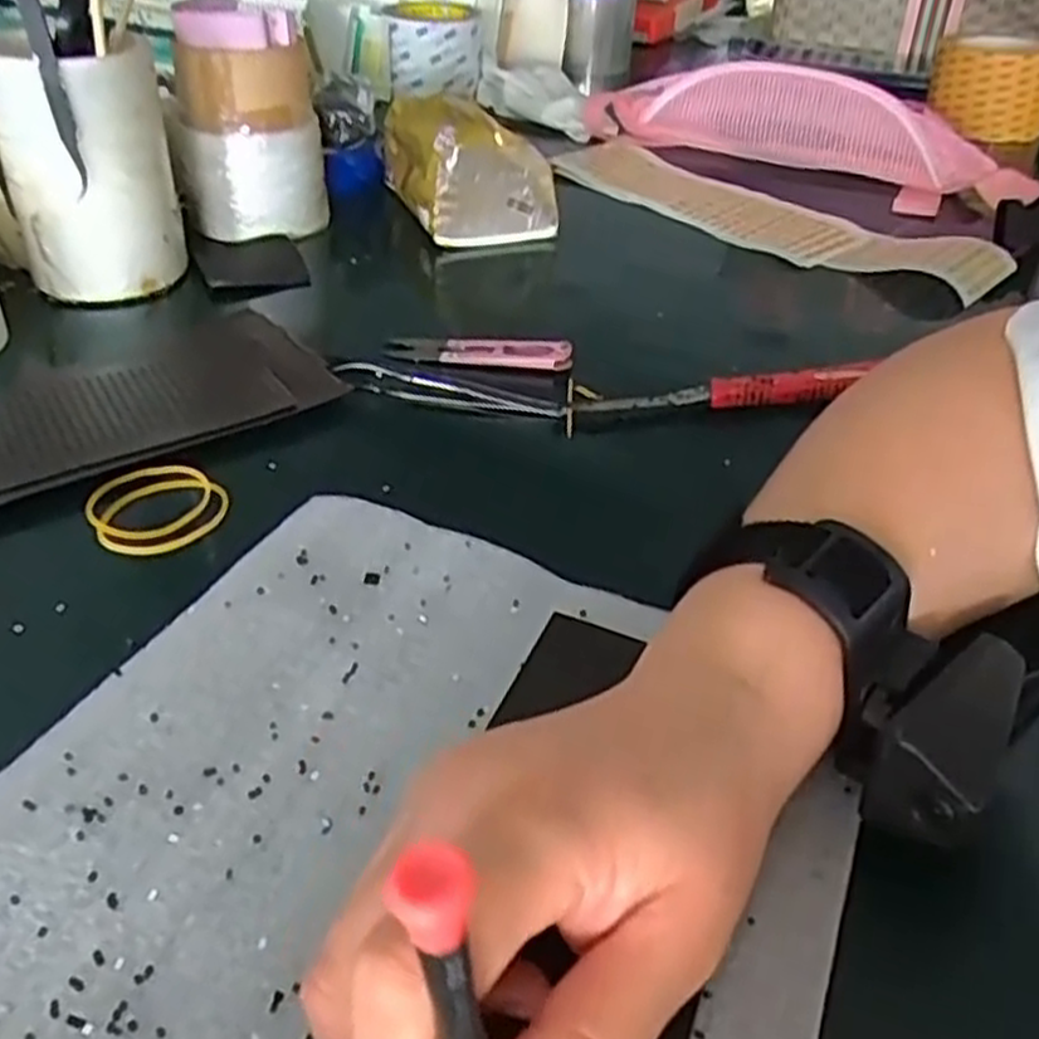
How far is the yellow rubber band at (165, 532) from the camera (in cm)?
38.9
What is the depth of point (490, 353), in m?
0.496
